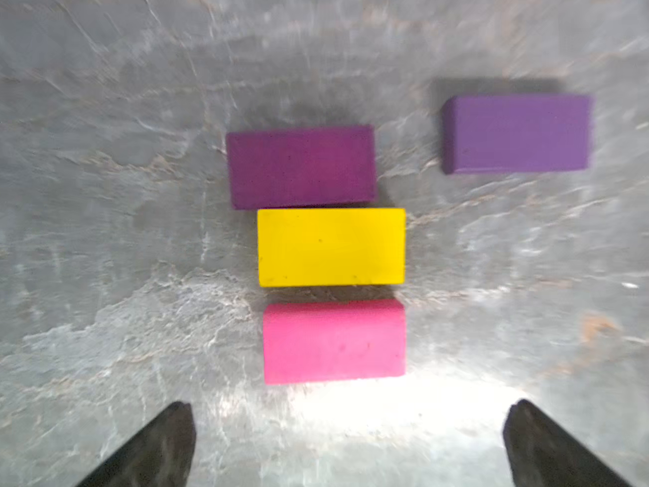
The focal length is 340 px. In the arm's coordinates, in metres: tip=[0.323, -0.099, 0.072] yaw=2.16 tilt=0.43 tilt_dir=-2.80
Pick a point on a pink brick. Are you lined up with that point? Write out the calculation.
Pink brick: pixel (334, 341)
Going straight down, the gripper lands at: (335, 351)
Error right in the picture ≈ 0.001 m
Error up in the picture ≈ 0.004 m
Picture right, in the arm's axes = (cos(yaw), sin(yaw)) = (cos(2.16), sin(2.16)) = (-0.556, 0.831)
Picture up, in the arm's axes = (-sin(yaw), cos(yaw)) = (-0.831, -0.556)
Move = error right × picture right + error up × picture up = 0.001 × (-0.556, 0.831) + 0.004 × (-0.831, -0.556) = (-0.004, -0.001) m
Goal = tip + move = (0.323, -0.099) + (-0.004, -0.001) = (0.319, -0.100) m
Length of the move = √((-0.004)² + (-0.001)²) = 0.004 m
Lined up (within 0.02 m)? 0.004 < 0.02, so yes
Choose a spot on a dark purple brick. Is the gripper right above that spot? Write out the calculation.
Dark purple brick: pixel (302, 167)
Going straight down, the gripper lands at: (335, 351)
Error right in the picture ≈ -0.013 m
Error up in the picture ≈ 0.071 m
Picture right, in the arm's axes = (cos(yaw), sin(yaw)) = (cos(2.16), sin(2.16)) = (-0.556, 0.831)
Picture up, in the arm's axes = (-sin(yaw), cos(yaw)) = (-0.831, -0.556)
Move = error right × picture right + error up × picture up = -0.013 × (-0.556, 0.831) + 0.071 × (-0.831, -0.556) = (-0.052, -0.050) m
Goal = tip + move = (0.323, -0.099) + (-0.052, -0.050) = (0.271, -0.149) m
Length of the move = √((-0.052)² + (-0.050)²) = 0.072 m
Lined up (within 0.02 m)? 0.072 ≥ 0.02, so no
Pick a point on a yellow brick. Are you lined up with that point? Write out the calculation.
Yellow brick: pixel (331, 246)
Going straight down, the gripper lands at: (335, 351)
Error right in the picture ≈ -0.001 m
Error up in the picture ≈ 0.042 m
Picture right, in the arm's axes = (cos(yaw), sin(yaw)) = (cos(2.16), sin(2.16)) = (-0.556, 0.831)
Picture up, in the arm's axes = (-sin(yaw), cos(yaw)) = (-0.831, -0.556)
Move = error right × picture right + error up × picture up = -0.001 × (-0.556, 0.831) + 0.042 × (-0.831, -0.556) = (-0.034, -0.024) m
Goal = tip + move = (0.323, -0.099) + (-0.034, -0.024) = (0.289, -0.123) m
Length of the move = √((-0.034)² + (-0.024)²) = 0.042 m
Lined up (within 0.02 m)? 0.042 ≥ 0.02, so no
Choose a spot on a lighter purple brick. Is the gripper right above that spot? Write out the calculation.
Lighter purple brick: pixel (516, 134)
Going straight down, the gripper lands at: (335, 351)
Error right in the picture ≈ 0.074 m
Error up in the picture ≈ 0.083 m
Picture right, in the arm's axes = (cos(yaw), sin(yaw)) = (cos(2.16), sin(2.16)) = (-0.556, 0.831)
Picture up, in the arm's axes = (-sin(yaw), cos(yaw)) = (-0.831, -0.556)
Move = error right × picture right + error up × picture up = 0.074 × (-0.556, 0.831) + 0.083 × (-0.831, -0.556) = (-0.110, 0.015) m
Goal = tip + move = (0.323, -0.099) + (-0.110, 0.015) = (0.213, -0.084) m
Length of the move = √((-0.110)² + 0.015²) = 0.111 m
Lined up (within 0.02 m)? 0.111 ≥ 0.02, so no
